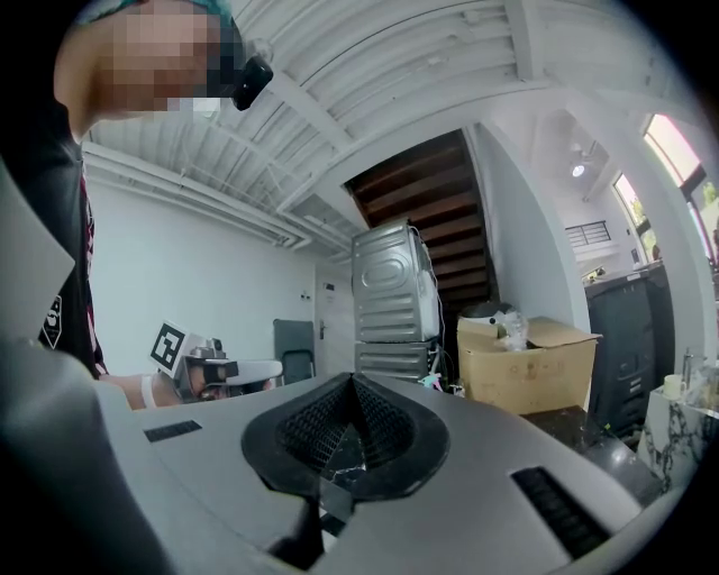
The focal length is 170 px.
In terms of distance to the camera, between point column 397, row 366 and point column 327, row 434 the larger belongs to point column 397, row 366.
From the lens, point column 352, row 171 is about one hundred thirty-six centimetres away.
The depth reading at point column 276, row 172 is one hundred forty-six centimetres.
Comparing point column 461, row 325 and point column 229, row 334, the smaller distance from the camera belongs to point column 461, row 325.
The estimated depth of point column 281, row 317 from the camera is two hundred twenty-four centimetres.
